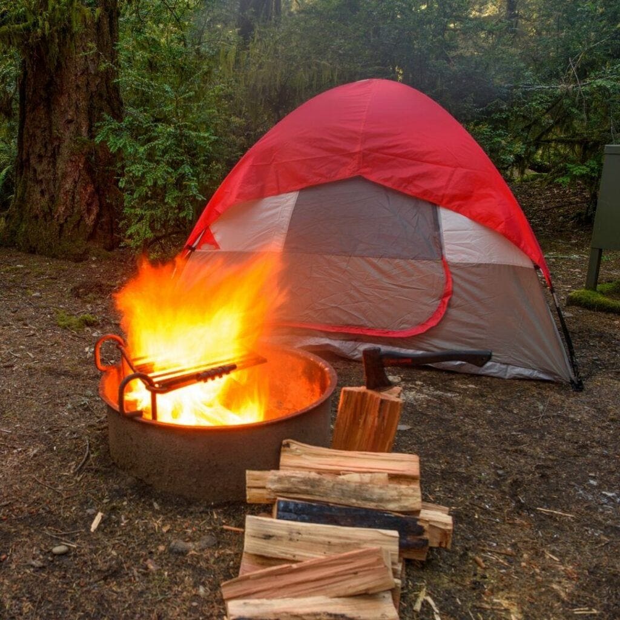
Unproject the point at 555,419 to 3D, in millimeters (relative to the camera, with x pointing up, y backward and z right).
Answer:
(-737, -3836, 1655)

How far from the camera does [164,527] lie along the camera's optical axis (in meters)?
2.50

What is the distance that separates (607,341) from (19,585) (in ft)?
16.8

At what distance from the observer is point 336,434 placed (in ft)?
9.24

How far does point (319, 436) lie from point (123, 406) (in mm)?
937

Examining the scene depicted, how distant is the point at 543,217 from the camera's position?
1108 centimetres

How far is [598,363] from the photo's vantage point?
15.9 feet

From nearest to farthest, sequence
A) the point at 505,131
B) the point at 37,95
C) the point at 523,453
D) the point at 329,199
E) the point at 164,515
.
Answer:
the point at 164,515, the point at 523,453, the point at 329,199, the point at 37,95, the point at 505,131

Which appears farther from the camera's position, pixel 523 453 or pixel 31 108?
pixel 31 108

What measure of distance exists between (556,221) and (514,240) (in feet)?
23.8

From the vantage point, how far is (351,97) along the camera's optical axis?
4.94 meters

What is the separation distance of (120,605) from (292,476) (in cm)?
78

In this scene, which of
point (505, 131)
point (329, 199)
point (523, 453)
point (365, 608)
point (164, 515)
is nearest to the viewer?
point (365, 608)

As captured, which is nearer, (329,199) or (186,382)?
(186,382)

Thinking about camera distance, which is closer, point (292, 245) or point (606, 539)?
point (606, 539)

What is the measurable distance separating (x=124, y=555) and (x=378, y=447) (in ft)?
4.03

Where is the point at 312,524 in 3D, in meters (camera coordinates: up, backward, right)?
(-0.82, -2.18, 0.01)

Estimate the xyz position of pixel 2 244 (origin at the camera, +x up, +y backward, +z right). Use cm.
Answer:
(79, -683, -369)

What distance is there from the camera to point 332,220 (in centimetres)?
479

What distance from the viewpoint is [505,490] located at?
300 centimetres

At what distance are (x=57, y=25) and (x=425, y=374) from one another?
521 cm

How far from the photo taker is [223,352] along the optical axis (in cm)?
313

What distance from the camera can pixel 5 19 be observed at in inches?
232
